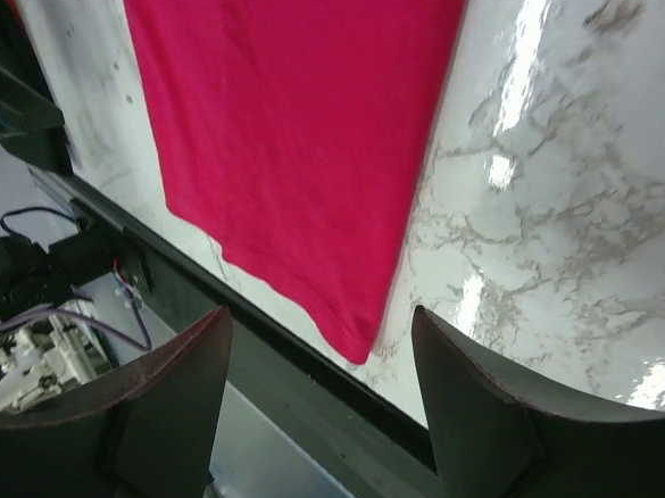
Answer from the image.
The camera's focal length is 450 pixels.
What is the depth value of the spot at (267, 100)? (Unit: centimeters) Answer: Around 23.0 centimeters.
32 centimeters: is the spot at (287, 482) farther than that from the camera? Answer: Yes.
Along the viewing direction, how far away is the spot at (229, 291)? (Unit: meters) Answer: Around 0.390 meters.
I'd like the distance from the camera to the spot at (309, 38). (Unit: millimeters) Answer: Around 194 millimeters.
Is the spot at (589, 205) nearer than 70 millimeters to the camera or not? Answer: No.
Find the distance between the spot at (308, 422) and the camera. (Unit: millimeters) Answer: Around 380 millimeters.
